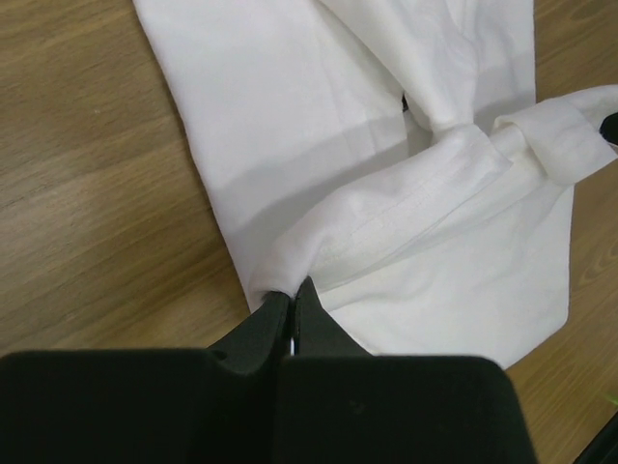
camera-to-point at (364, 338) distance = 211 mm.
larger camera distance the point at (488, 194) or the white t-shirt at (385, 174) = The point at (488, 194).
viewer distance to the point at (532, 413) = 333 mm.
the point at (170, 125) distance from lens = 163 mm.
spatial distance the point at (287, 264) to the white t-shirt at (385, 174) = 59 mm.
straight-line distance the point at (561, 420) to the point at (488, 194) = 296 mm.
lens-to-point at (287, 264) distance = 137 mm.
